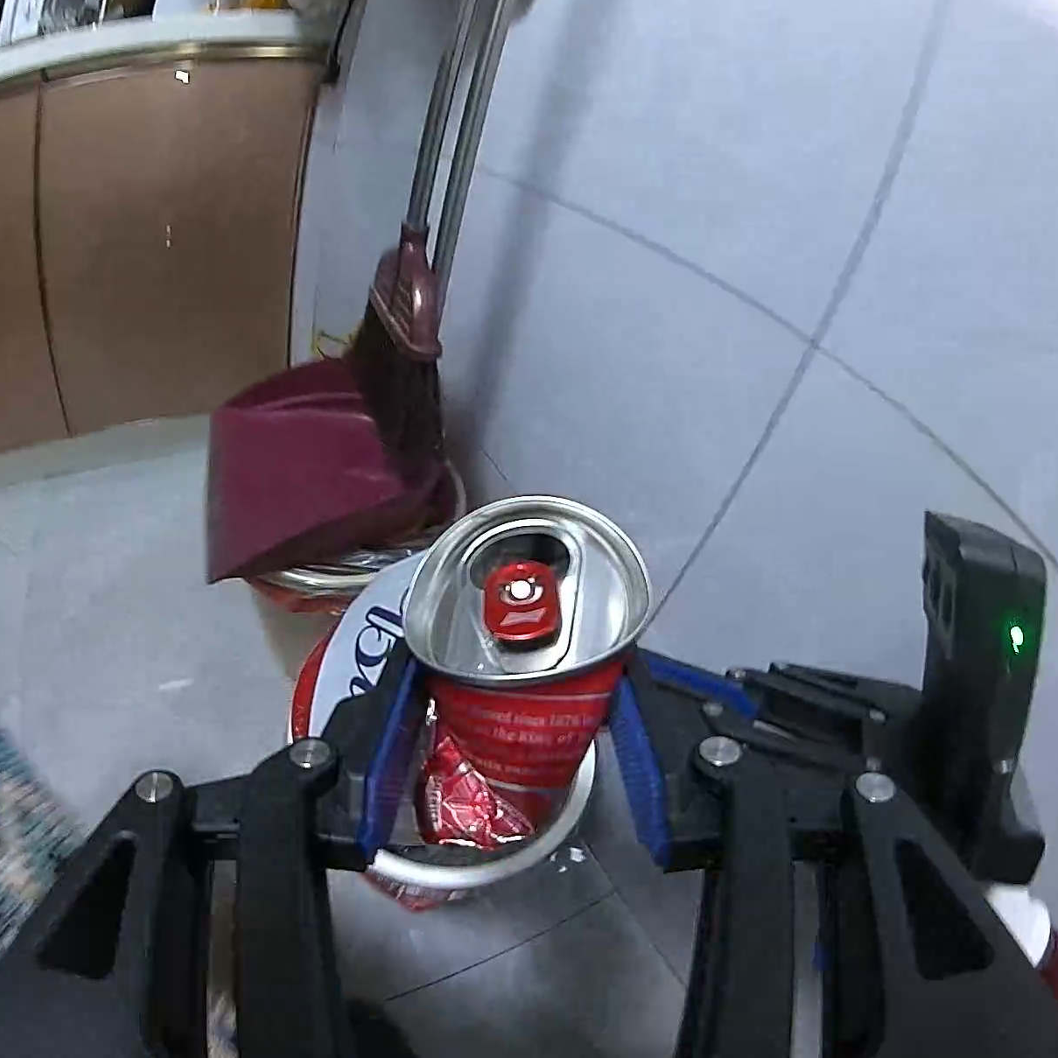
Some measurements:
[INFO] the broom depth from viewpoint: 17.7 inches
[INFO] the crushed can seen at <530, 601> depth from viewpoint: 4.3 inches
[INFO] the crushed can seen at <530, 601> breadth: 1.9 inches
